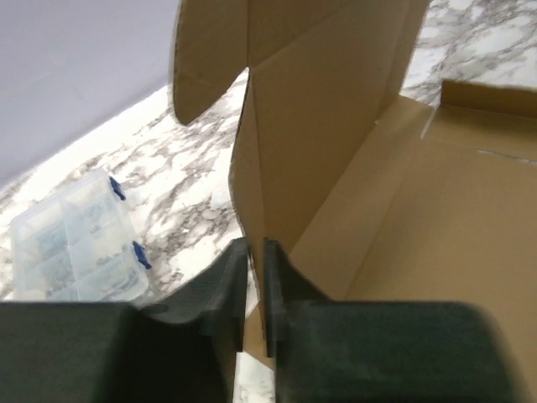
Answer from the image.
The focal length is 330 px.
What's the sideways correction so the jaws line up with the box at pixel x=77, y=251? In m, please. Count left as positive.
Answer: 0.211
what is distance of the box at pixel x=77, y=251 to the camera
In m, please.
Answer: 0.367
